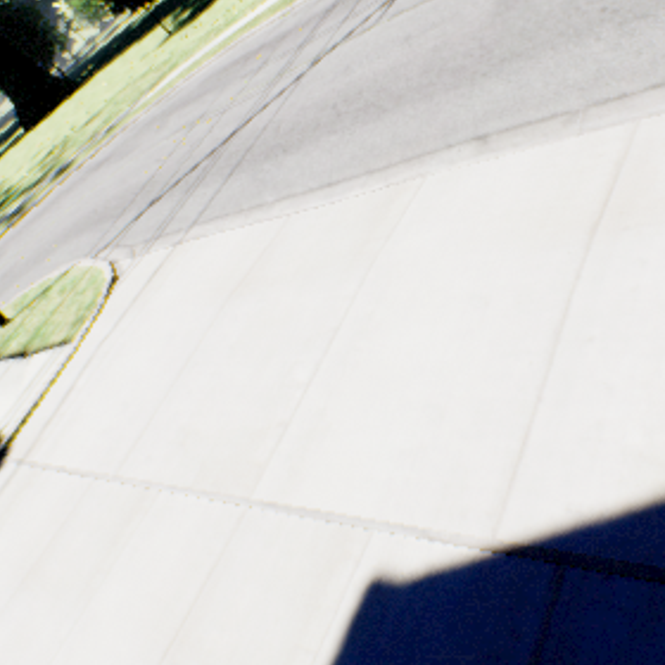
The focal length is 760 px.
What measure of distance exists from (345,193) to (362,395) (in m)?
3.17

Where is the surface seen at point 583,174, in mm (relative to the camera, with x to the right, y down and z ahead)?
(1773, -1124, 5142)

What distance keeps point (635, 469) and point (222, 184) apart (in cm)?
881

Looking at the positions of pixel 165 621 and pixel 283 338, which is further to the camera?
pixel 283 338

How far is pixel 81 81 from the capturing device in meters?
54.9

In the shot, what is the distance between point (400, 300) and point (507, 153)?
1615mm

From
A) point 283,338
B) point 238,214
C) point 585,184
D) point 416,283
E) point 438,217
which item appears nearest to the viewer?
point 585,184

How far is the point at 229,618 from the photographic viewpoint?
482 centimetres

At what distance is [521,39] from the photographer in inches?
295

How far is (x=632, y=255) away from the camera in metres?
4.26

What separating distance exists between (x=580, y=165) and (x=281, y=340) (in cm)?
286

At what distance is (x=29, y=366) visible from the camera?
1101 centimetres

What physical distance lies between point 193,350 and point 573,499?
4791 mm

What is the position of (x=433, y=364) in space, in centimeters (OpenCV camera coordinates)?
(66, 18, 495)

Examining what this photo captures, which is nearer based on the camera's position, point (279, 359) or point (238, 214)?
point (279, 359)

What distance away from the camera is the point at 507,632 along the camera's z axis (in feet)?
11.4

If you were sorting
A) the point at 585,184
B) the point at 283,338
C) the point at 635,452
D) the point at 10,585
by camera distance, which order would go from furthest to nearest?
the point at 10,585
the point at 283,338
the point at 585,184
the point at 635,452

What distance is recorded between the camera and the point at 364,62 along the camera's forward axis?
10.7 metres

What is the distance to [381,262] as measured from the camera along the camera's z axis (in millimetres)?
6219

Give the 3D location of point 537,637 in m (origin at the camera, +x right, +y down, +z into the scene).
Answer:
(0.87, 1.25, 3.36)

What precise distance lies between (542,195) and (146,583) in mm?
3864

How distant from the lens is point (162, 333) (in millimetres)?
8527
